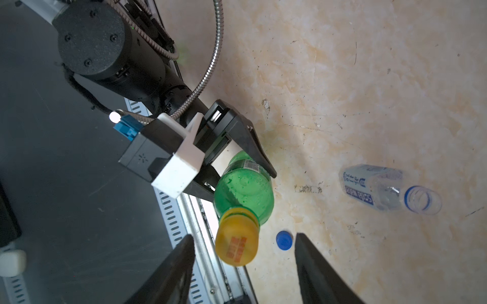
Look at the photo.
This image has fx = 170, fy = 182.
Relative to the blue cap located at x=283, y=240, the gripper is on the left.
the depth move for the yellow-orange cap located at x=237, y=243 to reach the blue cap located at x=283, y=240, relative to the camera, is farther
